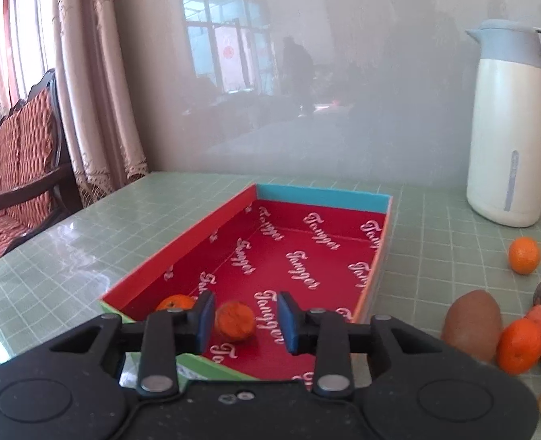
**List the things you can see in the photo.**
There is an open box, orange fruits, a brown oval item, a white jug, a curtain, a wooden chair, a table and a black gripper.

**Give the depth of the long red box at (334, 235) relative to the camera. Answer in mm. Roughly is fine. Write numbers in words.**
Three hundred thirty-eight millimetres

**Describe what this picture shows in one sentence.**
A black gripper reaches toward an open red-lined box holding round orange fruit on a green tiled-pattern table, with more produce and a white jug to the right.

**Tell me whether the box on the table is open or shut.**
It is open.

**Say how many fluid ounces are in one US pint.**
16 fluid ounces

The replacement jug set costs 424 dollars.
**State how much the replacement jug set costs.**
The replacement jug set costs 424 dollars.

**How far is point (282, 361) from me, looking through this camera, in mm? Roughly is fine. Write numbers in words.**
One hundred ninety-four millimetres

